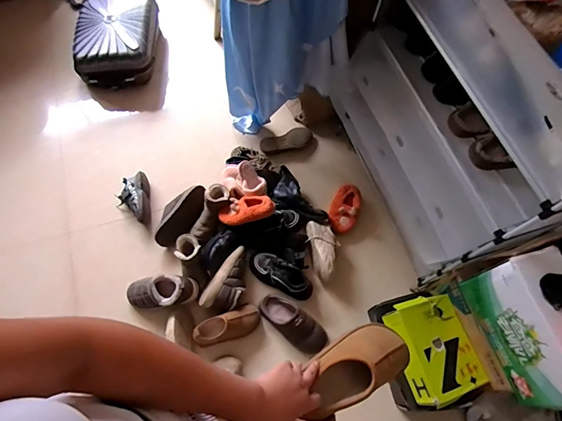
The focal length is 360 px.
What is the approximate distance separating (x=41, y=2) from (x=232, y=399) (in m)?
2.591

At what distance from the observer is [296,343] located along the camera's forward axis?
1342 millimetres

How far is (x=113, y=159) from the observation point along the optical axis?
5.965 feet

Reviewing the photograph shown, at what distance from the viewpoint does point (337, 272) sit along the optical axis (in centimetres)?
161.6

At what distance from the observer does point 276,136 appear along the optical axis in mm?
1784

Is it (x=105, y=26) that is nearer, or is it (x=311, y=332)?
(x=311, y=332)

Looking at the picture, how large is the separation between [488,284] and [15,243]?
1926 millimetres

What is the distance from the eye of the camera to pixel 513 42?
0.811 meters

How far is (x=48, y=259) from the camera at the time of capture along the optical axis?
1.654m

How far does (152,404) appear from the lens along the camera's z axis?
394 mm

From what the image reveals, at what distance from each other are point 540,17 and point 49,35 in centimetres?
264.9

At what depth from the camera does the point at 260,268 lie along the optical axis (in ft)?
4.729

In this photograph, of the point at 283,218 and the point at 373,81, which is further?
the point at 283,218

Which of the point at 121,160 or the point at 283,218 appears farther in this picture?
the point at 121,160

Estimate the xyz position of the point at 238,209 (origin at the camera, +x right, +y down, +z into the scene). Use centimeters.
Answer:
(-17.2, -0.3, 148.5)

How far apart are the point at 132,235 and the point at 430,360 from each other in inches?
49.00

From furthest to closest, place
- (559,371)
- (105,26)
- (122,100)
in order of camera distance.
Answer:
(122,100)
(105,26)
(559,371)

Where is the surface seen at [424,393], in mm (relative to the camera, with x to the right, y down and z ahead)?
(450, 575, 1143)

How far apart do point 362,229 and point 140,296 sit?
94.5 centimetres

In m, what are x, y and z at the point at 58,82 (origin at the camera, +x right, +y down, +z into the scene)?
(-1.297, -0.744, 2.116)

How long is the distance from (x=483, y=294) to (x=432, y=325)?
0.221 meters

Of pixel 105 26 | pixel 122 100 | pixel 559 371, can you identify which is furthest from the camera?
pixel 122 100

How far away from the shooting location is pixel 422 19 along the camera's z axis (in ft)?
3.409
